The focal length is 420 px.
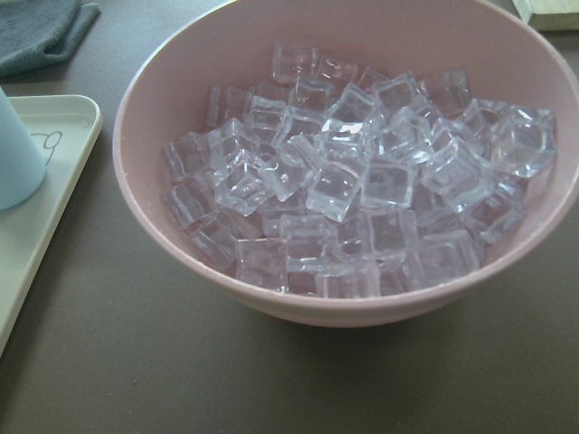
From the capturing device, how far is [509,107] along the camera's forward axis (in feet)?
0.653

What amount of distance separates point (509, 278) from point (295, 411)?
5.38 inches

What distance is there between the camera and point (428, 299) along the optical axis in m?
0.128

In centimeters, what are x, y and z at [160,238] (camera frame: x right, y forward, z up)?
(-4.6, 14.9, -0.7)

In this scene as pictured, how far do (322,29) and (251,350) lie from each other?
0.629ft

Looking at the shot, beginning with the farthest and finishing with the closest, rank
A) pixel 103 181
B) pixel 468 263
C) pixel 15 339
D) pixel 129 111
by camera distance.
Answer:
pixel 103 181
pixel 15 339
pixel 129 111
pixel 468 263

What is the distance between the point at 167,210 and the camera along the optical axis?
0.649ft

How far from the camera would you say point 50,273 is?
0.261 meters

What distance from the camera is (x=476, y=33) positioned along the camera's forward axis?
0.219 meters

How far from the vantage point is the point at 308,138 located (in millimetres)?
210

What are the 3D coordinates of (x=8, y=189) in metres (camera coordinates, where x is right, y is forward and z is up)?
(-0.188, 0.280, 0.020)

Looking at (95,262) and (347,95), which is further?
(95,262)

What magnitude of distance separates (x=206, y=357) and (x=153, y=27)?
0.326 meters

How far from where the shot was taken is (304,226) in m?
0.194

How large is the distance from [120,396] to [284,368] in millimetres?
86

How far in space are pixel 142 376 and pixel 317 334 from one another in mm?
95

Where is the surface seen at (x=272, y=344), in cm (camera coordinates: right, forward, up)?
(-0.9, 22.4, -6.6)

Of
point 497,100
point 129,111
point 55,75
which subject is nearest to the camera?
point 129,111

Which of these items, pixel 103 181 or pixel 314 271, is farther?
pixel 103 181

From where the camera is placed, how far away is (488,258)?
0.571 ft

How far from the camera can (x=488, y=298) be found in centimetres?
22.8

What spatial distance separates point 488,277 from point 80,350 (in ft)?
0.695

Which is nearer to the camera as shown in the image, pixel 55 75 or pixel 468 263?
pixel 468 263
